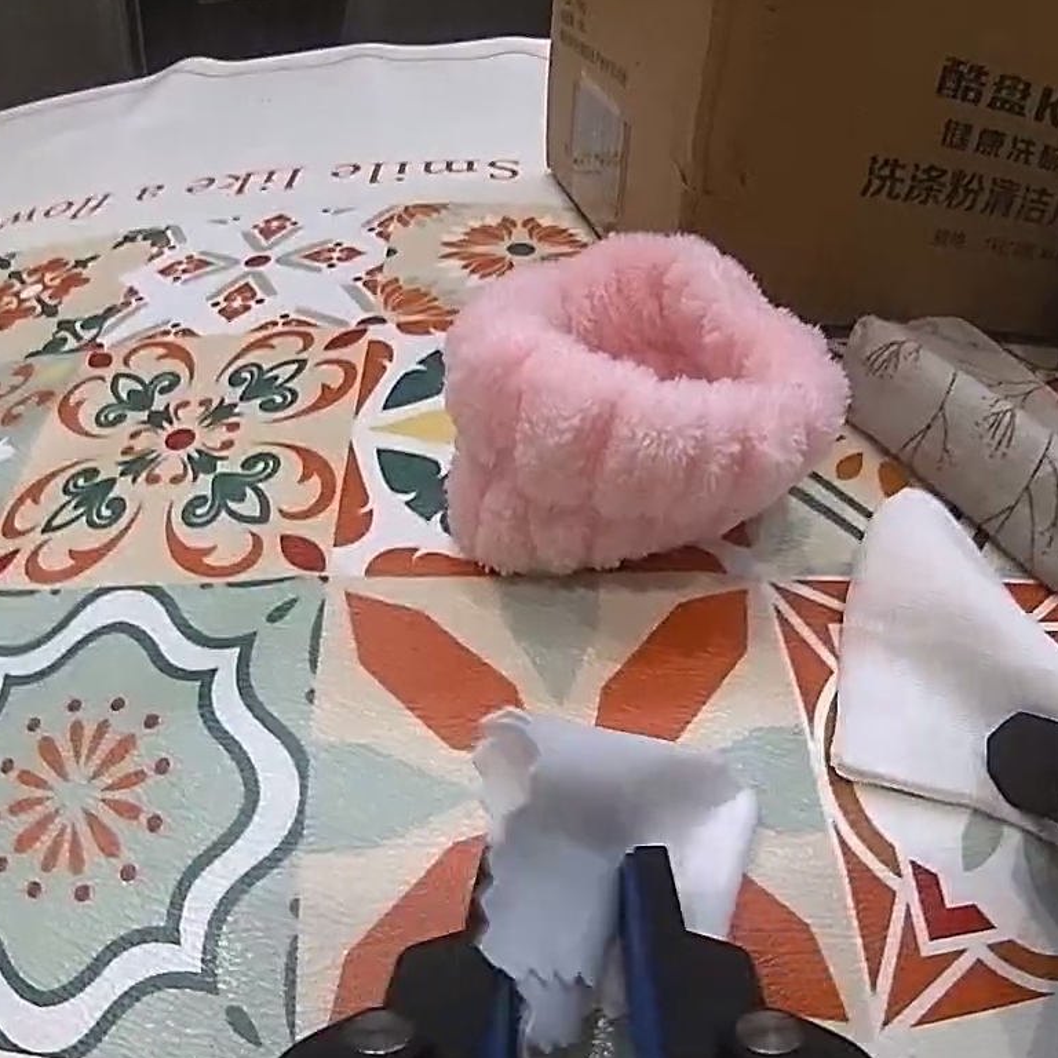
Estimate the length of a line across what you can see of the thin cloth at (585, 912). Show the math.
Physical size ~ 4.3 cm
Opposite edges: (553, 1050), (628, 734)
Apparent size = sqrt((628 - 553)**2 + (1050 - 734)**2) = 325 px
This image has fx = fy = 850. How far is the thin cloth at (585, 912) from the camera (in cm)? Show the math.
Depth = focal length * physical size / apparent size = 850 * 4.3 / 325 = 11.2 cm
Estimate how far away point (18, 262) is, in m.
0.26
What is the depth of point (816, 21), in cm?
15.4
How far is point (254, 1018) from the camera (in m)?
0.12
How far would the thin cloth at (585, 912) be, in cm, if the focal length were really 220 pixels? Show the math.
Depth = focal length * physical size / apparent size = 220 * 4.3 / 325 = 2.9 cm
